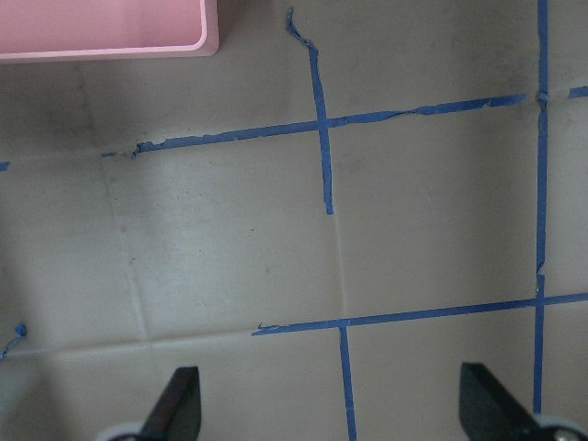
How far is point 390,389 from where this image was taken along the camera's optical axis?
0.541m

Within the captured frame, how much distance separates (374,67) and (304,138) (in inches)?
4.10

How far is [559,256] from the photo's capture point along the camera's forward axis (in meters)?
0.496

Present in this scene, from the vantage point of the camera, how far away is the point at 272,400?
1.798 feet

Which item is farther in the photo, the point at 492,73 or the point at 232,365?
the point at 232,365

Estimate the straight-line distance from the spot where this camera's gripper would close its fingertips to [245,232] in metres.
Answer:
0.346

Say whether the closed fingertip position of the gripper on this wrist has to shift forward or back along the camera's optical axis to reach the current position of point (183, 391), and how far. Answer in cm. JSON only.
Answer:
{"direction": "back", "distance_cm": 3.3}

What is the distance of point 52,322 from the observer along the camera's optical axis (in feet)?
1.703

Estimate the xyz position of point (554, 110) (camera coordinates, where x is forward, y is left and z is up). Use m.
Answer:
(0.458, -0.280, 0.120)

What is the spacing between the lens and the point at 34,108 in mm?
469

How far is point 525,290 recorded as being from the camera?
507 mm

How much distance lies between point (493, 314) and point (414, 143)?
230mm

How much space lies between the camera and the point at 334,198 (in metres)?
0.486

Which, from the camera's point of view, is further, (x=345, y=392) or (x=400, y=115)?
(x=345, y=392)

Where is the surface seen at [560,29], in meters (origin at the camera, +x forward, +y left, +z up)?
(0.439, -0.275, 0.199)

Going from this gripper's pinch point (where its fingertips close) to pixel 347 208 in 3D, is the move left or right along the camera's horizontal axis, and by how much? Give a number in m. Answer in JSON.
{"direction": "right", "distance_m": 0.048}

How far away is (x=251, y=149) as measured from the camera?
18.69 inches

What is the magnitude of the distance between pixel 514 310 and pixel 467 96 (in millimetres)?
260

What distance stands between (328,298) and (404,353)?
0.395 feet

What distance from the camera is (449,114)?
0.462 metres

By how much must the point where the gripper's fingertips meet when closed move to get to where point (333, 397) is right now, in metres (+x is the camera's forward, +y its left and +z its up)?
(0.385, -0.036, -0.167)

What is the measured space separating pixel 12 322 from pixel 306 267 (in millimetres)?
366

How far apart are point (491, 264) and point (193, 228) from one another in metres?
0.352

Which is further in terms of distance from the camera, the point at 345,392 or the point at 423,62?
the point at 345,392

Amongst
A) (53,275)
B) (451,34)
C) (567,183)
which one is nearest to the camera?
(451,34)

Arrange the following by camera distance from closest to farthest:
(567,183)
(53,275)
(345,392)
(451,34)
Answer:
(451,34) < (567,183) < (53,275) < (345,392)

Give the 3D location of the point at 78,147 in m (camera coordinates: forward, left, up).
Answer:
(0.477, 0.243, 0.084)
